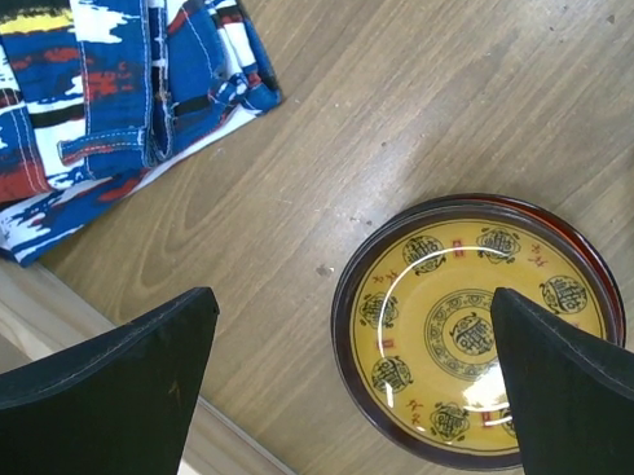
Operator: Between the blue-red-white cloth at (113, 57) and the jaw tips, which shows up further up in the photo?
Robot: The blue-red-white cloth at (113, 57)
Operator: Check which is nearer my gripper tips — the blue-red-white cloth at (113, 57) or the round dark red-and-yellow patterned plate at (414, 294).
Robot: The round dark red-and-yellow patterned plate
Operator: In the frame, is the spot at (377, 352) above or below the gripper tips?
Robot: Below
